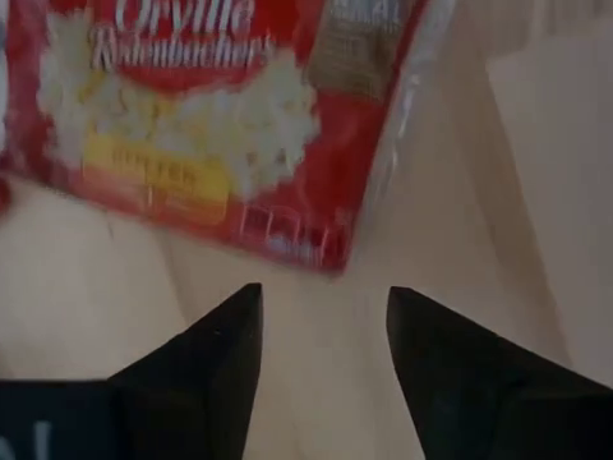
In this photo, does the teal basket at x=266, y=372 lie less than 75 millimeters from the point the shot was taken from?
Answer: Not visible
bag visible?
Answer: Yes
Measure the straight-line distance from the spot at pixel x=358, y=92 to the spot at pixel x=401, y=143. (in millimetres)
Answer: 25
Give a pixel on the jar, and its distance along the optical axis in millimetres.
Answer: Not found
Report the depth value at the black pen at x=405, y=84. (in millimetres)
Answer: Not in this picture
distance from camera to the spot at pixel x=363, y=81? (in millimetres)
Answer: 141
